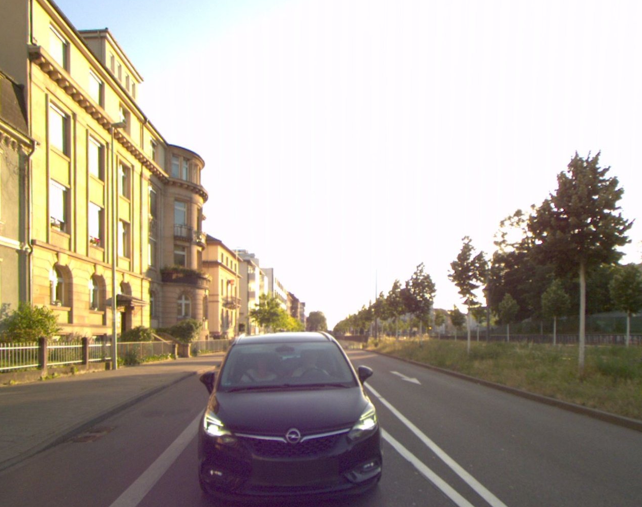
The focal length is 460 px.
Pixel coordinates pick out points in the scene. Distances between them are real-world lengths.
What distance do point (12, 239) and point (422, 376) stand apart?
17.0m

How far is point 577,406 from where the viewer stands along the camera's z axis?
8739mm

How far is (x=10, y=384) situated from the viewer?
477 inches

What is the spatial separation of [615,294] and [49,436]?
117ft

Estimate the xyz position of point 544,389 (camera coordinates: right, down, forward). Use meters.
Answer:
(5.14, 3.15, 10.47)

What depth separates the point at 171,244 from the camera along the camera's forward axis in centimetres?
3659

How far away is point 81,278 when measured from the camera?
2342 centimetres

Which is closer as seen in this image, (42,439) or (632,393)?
(42,439)

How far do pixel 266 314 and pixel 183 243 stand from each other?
2197 centimetres

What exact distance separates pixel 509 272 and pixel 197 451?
81054 mm

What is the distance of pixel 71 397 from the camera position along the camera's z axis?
11205mm

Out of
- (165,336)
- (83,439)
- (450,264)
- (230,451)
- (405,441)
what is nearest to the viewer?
(230,451)

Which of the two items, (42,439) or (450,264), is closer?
(42,439)

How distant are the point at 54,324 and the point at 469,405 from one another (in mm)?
16911

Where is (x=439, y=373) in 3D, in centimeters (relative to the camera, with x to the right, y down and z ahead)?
(454, 460, 1730)

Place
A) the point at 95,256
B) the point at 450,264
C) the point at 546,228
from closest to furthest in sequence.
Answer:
the point at 546,228, the point at 450,264, the point at 95,256

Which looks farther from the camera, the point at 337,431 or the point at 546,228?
the point at 546,228

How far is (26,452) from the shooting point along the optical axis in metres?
6.23

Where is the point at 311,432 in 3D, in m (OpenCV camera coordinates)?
(-0.08, 1.55, 3.81)

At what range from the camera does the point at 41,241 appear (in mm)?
20409

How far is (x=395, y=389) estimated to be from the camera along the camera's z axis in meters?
13.0

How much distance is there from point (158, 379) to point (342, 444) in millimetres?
13980

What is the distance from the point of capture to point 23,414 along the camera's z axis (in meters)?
8.72
